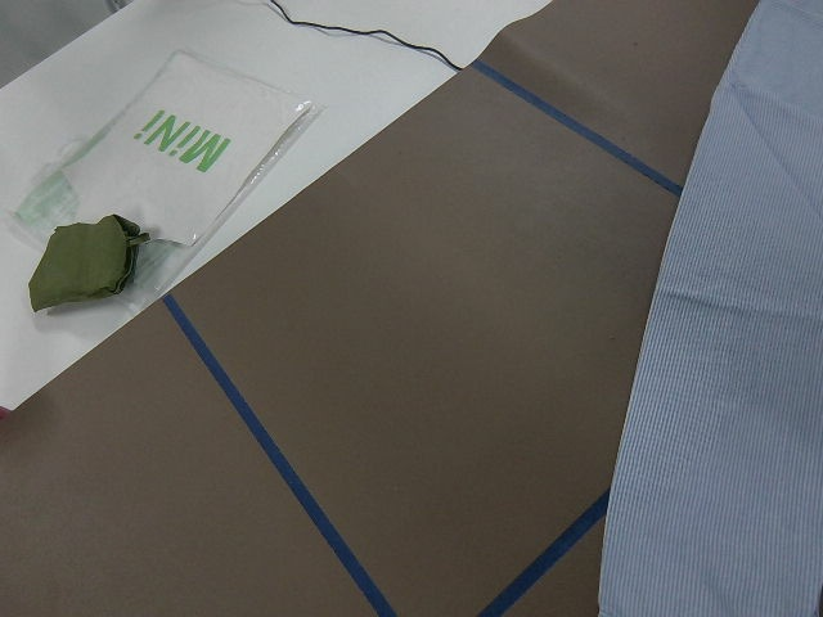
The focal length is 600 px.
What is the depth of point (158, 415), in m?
0.52
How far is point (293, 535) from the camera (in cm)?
44.4
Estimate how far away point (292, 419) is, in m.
0.49
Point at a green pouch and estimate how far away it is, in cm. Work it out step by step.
Position in the image: (86, 264)
Opposite edges: (36, 270), (137, 250)
Apparent size = sqrt((137 - 36)^2 + (270 - 250)^2) = 103 px
Actual size ≈ 12.6 cm
Distance = focal length * actual size / apparent size = 600 * 12.6 / 103 = 73.4 cm
